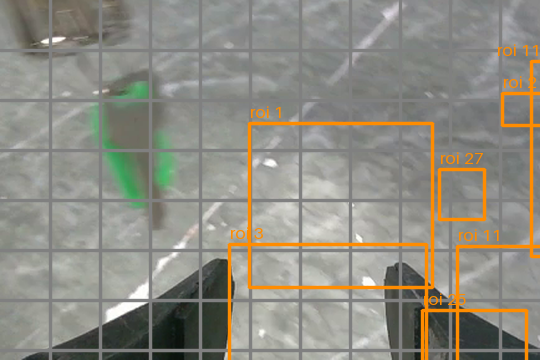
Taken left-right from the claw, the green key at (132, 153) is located 14 centimetres left.
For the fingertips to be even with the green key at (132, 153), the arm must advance 18 centimetres.
